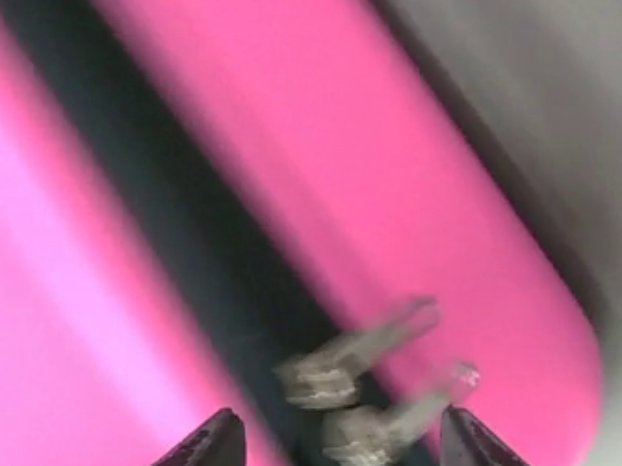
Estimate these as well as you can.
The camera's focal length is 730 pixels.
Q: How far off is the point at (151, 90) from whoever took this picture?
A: 199 millimetres.
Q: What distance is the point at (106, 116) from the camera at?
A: 190 millimetres.
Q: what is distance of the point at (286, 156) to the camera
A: 211 millimetres.
